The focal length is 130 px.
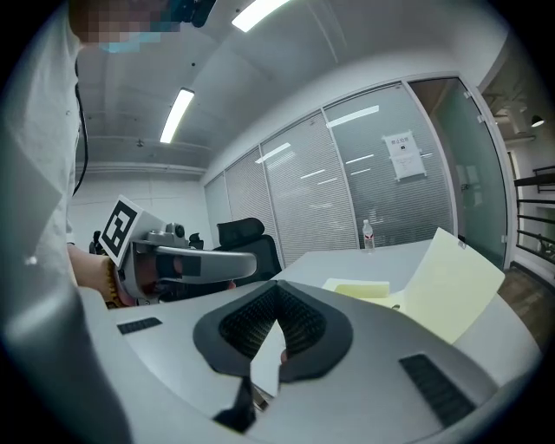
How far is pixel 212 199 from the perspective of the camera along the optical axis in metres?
2.983

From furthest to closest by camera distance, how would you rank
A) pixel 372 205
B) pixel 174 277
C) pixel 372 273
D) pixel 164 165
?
pixel 164 165 > pixel 372 205 > pixel 372 273 > pixel 174 277

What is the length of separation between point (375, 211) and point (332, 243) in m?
0.590

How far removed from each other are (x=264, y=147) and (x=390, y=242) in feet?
6.861

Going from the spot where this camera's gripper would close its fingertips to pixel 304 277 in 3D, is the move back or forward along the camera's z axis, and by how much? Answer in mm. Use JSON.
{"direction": "forward", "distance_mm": 572}

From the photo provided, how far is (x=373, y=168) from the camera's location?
1135 mm

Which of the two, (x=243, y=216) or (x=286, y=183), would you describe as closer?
(x=286, y=183)

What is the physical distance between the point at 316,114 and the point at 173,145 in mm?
3192

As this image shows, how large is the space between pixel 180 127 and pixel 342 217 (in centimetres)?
354.9

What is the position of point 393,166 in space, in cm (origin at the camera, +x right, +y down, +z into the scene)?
(113.2, -54.2, 101.0)

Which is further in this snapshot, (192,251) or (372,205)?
(372,205)

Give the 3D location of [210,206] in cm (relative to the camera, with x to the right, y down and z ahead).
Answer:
(-171.4, -34.5, 306.1)

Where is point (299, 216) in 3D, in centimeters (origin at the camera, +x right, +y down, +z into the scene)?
(26.7, -5.6, 169.9)

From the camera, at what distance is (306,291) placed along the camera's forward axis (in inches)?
3.43

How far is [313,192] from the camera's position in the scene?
1.549m

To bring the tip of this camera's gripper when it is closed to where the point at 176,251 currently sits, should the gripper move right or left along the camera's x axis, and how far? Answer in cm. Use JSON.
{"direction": "left", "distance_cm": 9.1}

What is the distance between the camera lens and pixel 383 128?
0.985 meters

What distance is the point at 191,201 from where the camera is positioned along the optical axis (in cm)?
296.1

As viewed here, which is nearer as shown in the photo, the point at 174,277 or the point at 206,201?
the point at 174,277

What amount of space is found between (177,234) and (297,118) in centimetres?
197.4

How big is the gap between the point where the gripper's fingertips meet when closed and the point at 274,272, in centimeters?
86.8

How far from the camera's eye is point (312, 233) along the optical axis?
1.614m

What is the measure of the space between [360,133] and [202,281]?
1.728m

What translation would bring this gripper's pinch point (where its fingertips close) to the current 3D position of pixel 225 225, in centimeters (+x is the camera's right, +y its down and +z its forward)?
(-32.0, -2.1, 65.7)

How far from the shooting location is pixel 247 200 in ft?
7.316

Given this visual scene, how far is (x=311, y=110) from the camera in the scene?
54.17 inches

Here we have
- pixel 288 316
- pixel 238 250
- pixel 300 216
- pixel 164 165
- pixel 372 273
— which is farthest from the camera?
pixel 164 165
